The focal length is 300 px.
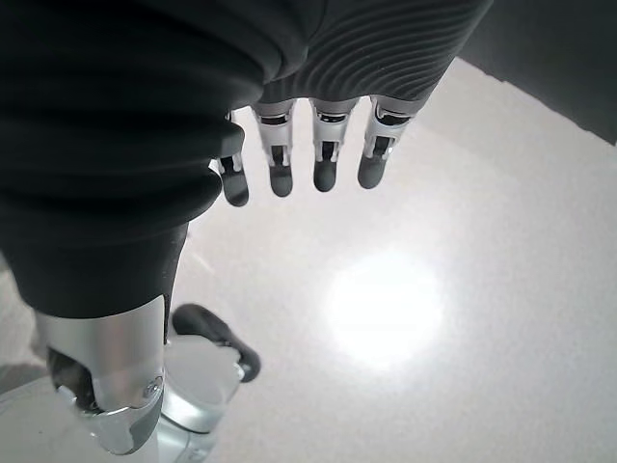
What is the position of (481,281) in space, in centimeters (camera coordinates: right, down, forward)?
(37.1, 10.0, 62.3)

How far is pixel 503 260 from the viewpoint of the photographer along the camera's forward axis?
0.625 metres

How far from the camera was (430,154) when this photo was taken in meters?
0.638

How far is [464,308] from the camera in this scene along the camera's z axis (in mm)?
620

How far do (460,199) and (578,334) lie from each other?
37.0 cm

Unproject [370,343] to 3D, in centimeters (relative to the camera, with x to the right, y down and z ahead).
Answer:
(13.8, 23.0, 61.9)

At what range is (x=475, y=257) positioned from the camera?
0.627m

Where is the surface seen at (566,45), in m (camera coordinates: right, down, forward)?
(0.580, -0.416, 0.649)

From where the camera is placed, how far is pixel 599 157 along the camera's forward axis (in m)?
0.635

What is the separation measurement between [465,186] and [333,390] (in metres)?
0.510

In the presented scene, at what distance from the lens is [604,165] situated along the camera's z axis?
0.634 meters

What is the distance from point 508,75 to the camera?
0.644 metres

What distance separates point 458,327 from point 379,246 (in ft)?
0.761

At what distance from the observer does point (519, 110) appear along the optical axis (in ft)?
2.100

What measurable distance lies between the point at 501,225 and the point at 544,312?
0.652 ft

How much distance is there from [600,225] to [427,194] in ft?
1.219

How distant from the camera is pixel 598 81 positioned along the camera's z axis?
644 millimetres

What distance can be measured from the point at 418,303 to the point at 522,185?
0.334 m
